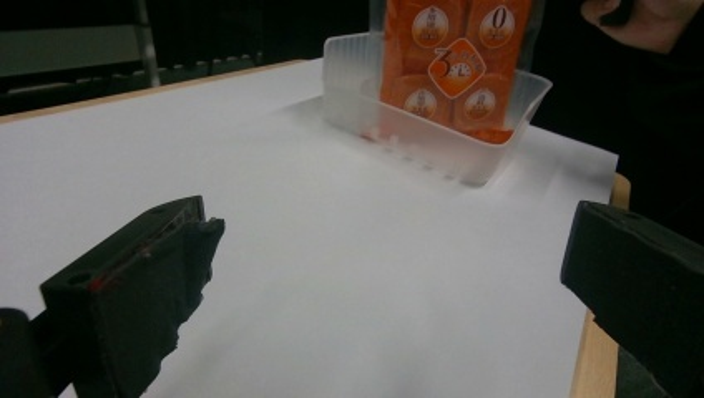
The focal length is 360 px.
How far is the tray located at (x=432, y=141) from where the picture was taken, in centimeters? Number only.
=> 36.8
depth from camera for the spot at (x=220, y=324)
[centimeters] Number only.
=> 20.6
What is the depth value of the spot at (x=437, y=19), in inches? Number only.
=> 14.1
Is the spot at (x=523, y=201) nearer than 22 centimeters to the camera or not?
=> No.
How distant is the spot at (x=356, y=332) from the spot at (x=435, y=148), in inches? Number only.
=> 8.6
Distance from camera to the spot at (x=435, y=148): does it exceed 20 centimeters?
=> Yes.
